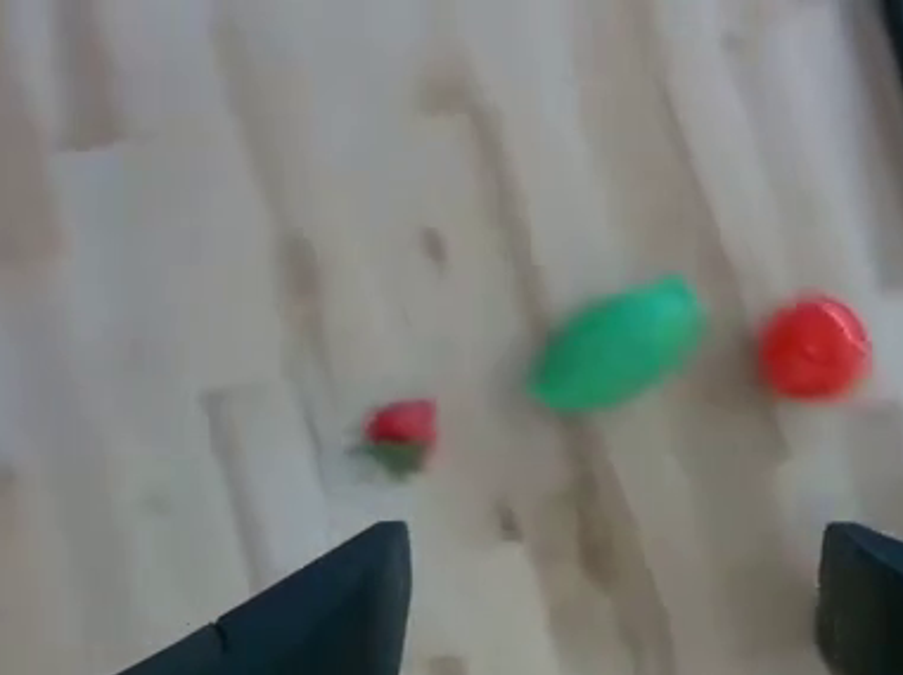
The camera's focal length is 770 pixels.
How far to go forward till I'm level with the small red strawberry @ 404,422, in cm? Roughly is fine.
24 centimetres.

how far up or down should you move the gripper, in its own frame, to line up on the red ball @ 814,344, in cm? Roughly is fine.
Down by 4 centimetres.

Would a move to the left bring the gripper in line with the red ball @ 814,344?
No.

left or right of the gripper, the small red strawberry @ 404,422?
Left.

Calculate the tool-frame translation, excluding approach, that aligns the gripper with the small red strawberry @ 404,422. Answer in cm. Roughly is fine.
Left by 9 centimetres / down by 7 centimetres.

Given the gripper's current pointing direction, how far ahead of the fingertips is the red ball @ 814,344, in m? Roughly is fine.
0.27 metres.

